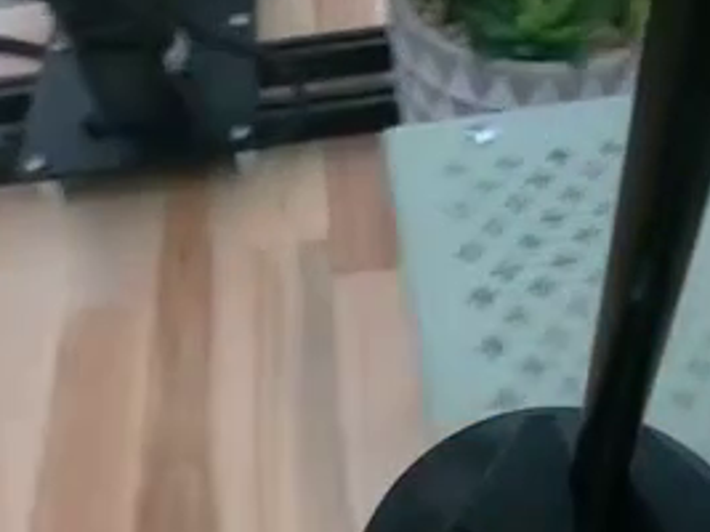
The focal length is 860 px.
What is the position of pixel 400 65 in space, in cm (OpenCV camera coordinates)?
(2.1, -8.5, 37.3)

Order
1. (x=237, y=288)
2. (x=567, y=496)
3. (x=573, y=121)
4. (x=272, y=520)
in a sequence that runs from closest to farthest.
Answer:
1. (x=567, y=496)
2. (x=573, y=121)
3. (x=272, y=520)
4. (x=237, y=288)

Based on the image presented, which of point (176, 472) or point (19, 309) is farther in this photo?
point (19, 309)

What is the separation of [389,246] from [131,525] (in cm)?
17.5

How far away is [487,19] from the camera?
33.2 cm

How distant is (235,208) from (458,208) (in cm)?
25.0

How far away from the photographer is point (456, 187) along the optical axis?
245 mm

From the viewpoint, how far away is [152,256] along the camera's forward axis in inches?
18.14

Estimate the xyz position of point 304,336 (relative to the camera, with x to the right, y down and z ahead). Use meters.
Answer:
(-0.022, 0.033, 0.412)

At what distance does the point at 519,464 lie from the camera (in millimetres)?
86

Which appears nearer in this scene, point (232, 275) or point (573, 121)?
point (573, 121)

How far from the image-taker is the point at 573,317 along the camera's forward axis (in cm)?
21.0

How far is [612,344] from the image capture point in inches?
2.73

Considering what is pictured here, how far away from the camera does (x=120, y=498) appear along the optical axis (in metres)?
0.37

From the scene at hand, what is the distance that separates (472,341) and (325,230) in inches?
9.84

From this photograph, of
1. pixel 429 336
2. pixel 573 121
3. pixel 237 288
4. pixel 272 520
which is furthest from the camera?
pixel 237 288

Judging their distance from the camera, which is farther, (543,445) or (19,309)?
(19,309)

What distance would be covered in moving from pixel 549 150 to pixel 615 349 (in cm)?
18.8

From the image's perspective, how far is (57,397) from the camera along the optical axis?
1.352ft

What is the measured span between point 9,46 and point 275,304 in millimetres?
283

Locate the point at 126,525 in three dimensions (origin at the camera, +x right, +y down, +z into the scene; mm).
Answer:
(-90, 105, 364)

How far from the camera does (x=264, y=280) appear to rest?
0.44 metres
